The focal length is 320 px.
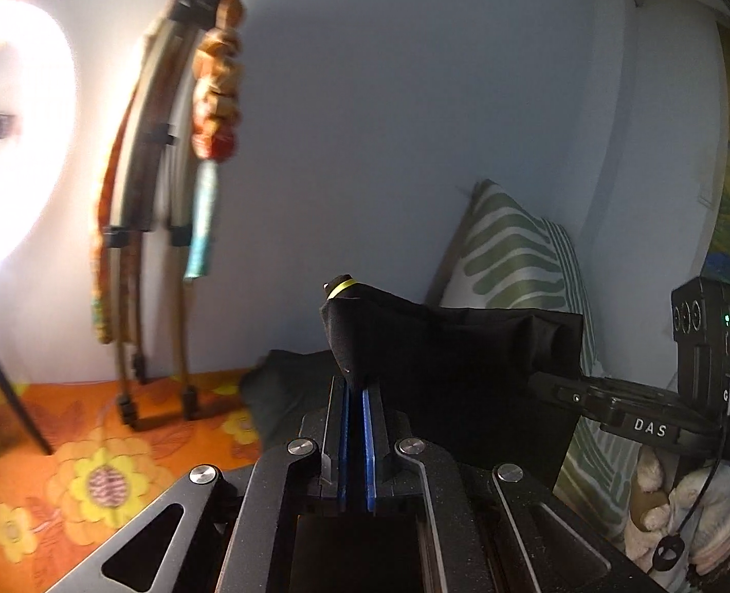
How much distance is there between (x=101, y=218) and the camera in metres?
0.202

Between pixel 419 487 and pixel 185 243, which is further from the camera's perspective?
pixel 185 243

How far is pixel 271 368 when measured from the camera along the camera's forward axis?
40.9 cm

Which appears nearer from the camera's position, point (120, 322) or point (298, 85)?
point (120, 322)

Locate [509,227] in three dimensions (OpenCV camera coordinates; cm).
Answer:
(28.1, -13.5, 55.9)

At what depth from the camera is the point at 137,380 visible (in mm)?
360

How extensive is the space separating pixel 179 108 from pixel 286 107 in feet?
0.492

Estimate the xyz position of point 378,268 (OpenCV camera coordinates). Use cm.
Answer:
(2.3, -5.0, 55.8)

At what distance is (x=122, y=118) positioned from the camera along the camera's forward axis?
175 mm

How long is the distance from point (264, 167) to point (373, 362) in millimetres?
325

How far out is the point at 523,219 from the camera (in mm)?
560

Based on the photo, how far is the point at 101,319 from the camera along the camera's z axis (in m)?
0.245

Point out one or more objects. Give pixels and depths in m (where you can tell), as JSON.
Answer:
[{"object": "orange flowered bedspread", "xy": [79, 481]}, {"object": "black pants", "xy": [454, 352], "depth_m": 0.154}]

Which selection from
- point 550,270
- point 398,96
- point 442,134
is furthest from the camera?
point 550,270

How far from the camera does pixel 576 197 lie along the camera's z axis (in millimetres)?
890

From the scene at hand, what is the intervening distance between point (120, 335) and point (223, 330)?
185 mm

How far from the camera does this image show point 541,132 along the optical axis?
2.178 ft

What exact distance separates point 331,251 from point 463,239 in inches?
12.99
